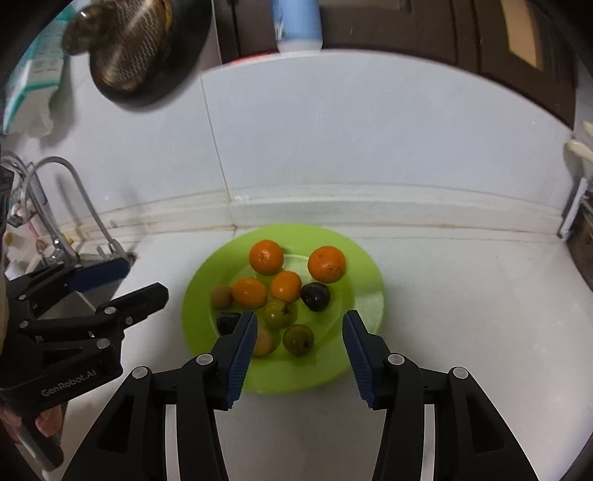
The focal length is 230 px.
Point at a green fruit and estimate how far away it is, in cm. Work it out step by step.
Position in the image: (297, 339)
Edge pixels: (282, 340), (314, 340)
Span in pixels = 314 - 282 = 32 px
True span ≈ 2.7 cm
Distance = focal length · true span / span in pixels = 230 · 2.7 / 32 = 19.4 cm
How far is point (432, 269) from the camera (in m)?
0.26
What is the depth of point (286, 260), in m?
0.28
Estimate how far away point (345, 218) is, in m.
0.33
